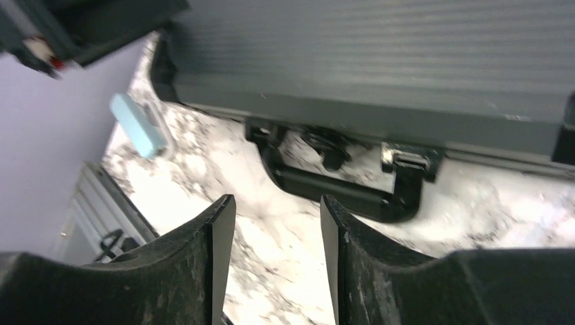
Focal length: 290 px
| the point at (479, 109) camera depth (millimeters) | 121 |
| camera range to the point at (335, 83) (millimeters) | 158 |
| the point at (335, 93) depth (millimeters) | 157 |
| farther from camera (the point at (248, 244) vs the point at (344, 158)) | point at (248, 244) |
